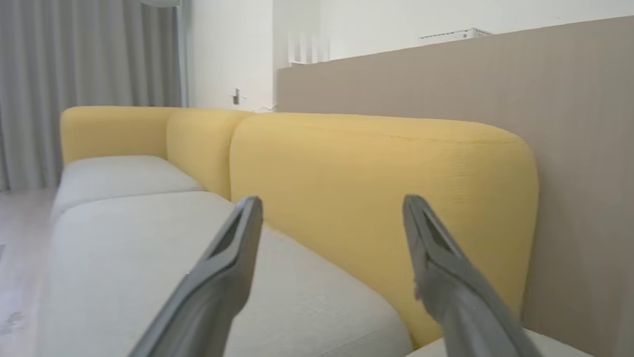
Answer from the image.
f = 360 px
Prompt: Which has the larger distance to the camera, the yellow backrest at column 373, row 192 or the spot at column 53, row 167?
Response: The farther one is the spot at column 53, row 167.

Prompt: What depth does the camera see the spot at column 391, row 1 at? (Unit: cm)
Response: 143.5 cm, roughly.

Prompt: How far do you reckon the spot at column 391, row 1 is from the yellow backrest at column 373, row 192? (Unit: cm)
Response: Approximately 101.9 cm.

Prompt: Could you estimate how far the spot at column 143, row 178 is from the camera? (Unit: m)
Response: Close to 1.644 m.

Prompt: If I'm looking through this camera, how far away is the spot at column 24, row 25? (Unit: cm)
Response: That's 265.5 cm.

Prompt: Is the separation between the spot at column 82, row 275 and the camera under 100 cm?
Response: yes

